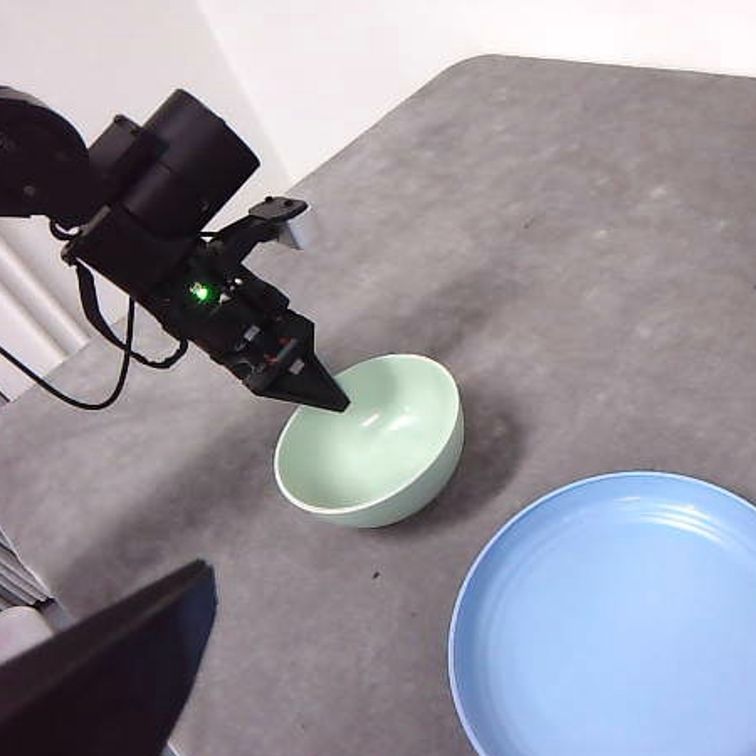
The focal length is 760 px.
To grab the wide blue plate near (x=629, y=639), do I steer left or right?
Right.
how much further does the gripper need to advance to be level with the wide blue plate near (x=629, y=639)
Roughly 235 mm.
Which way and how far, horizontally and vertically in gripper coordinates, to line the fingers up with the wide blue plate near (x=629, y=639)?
Right: 74 mm, down: 200 mm.
